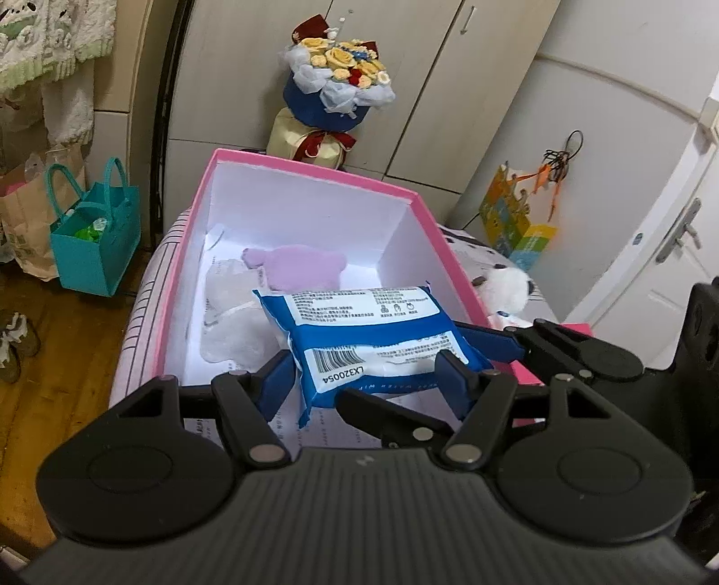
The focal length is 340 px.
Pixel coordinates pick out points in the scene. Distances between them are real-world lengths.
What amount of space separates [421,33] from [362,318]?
952mm

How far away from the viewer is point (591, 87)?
0.71 meters

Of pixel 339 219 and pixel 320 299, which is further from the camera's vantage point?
pixel 339 219

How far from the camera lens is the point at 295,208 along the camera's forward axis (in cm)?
31.9

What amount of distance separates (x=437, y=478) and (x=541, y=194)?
36.86 inches

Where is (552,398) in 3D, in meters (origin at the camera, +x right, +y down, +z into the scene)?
(0.053, 0.034, 0.078)

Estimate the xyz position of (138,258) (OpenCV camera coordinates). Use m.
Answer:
(-0.809, -0.068, 1.010)

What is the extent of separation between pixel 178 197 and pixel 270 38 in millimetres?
561

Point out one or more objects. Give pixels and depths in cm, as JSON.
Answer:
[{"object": "teal bag", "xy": [95, 243], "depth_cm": 59.7}, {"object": "purple plush", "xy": [295, 270], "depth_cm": 30.4}, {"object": "open pink box", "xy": [315, 169], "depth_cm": 29.5}, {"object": "bouquet", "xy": [337, 81], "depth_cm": 59.1}, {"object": "pale beige plush", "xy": [234, 324], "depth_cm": 24.2}]

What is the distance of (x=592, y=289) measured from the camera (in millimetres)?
705

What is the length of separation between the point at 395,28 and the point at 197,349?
934 mm

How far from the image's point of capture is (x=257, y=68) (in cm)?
74.0

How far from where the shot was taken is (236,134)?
2.811 ft

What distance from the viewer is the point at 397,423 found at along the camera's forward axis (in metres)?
0.12

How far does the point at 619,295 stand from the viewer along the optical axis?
0.73 metres

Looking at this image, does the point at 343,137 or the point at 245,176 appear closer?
the point at 245,176

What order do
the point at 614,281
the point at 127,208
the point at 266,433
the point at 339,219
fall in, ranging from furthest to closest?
the point at 127,208 > the point at 614,281 > the point at 339,219 > the point at 266,433

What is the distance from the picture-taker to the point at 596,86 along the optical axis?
68.9 centimetres
